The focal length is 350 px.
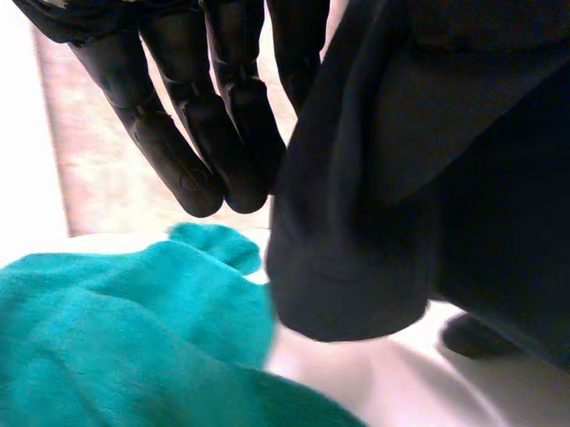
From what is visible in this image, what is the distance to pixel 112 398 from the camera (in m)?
0.184

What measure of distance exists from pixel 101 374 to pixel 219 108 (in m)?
0.169

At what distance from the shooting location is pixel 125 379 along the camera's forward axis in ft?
0.636

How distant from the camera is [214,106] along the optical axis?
12.4 cm

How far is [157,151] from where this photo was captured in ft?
0.392

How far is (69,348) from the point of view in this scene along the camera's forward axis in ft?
0.704

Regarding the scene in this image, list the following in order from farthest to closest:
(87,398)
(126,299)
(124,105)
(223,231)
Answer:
(223,231) > (126,299) > (87,398) > (124,105)

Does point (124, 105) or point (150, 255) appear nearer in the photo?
point (124, 105)

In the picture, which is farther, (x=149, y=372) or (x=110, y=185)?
(x=110, y=185)

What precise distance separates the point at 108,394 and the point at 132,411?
19 millimetres

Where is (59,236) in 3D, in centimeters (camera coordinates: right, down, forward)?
(-41.5, 3.6, 63.5)

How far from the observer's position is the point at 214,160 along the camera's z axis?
0.407 ft

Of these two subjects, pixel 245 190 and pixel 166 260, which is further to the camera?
pixel 166 260

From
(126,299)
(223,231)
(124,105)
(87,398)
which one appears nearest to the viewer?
(124,105)

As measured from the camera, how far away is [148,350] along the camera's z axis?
0.214 metres

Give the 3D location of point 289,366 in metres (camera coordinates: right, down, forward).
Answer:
(0.002, 0.107, 0.248)

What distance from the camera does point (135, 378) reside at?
19.4cm

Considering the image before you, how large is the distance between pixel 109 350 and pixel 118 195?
1.647 ft

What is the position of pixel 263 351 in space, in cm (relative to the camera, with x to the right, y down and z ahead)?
(-1.7, 10.2, 26.2)

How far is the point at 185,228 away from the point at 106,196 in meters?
0.333

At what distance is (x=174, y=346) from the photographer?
0.218 meters

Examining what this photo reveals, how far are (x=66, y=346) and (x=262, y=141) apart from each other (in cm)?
18.9

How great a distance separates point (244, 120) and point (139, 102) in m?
0.037
